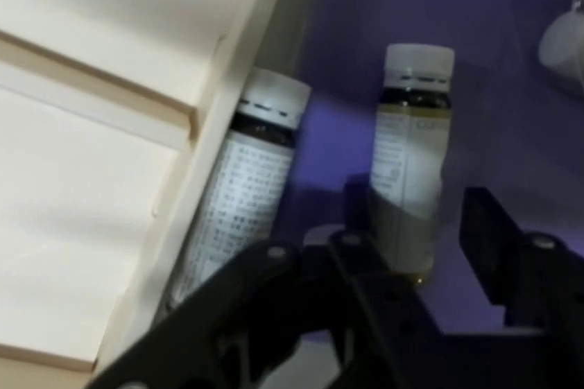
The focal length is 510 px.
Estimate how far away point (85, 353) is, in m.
0.16
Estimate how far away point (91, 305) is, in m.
0.16
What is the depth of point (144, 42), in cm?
15.1
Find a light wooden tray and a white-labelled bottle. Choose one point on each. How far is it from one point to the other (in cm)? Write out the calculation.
Light wooden tray: at (20, 215), depth ~ 14.8 cm
White-labelled bottle: at (408, 153), depth ~ 15.5 cm
Offset across the image ~ 11.5 cm
Depth offset = 15.5 - 14.8 = 0.7 cm
Straight-line distance = sqrt(offset across the image**2 + depth offset**2) = sqrt(11.5**2 + 0.7**2) = 11.5 cm
